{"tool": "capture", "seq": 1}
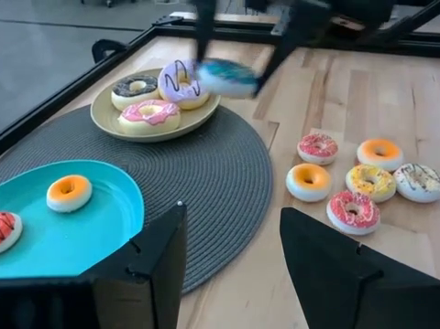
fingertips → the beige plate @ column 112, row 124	37 cm
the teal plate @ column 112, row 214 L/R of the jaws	left
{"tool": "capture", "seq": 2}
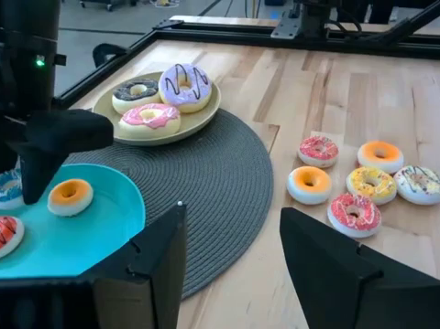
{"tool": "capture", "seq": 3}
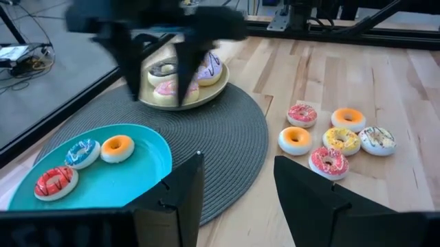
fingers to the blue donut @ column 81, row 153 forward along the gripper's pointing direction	19 cm
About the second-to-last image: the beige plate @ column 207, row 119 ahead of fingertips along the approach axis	31 cm
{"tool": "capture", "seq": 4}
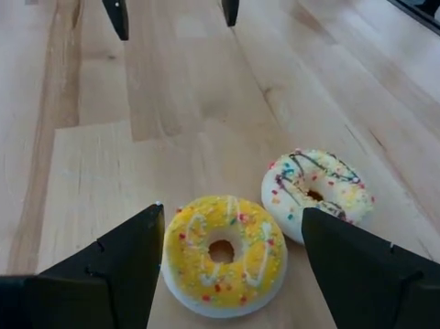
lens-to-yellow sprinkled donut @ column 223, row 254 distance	12 cm
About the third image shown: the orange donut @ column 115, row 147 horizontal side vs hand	left
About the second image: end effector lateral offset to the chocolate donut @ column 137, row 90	left 13 cm
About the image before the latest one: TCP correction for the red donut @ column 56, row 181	left 23 cm, then down 11 cm
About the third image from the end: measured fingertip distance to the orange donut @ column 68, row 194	28 cm
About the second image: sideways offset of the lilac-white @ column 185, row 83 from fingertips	left 5 cm
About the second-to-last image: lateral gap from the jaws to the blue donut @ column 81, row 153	left 21 cm
